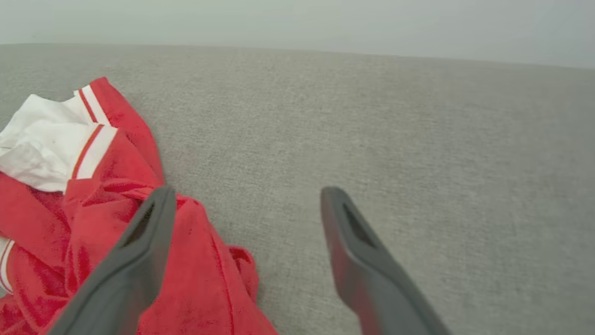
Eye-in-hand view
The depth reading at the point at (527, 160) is 28.2 cm.
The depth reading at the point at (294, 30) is 58.8 cm.
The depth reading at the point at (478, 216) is 24.4 cm.
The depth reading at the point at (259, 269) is 21.5 cm.
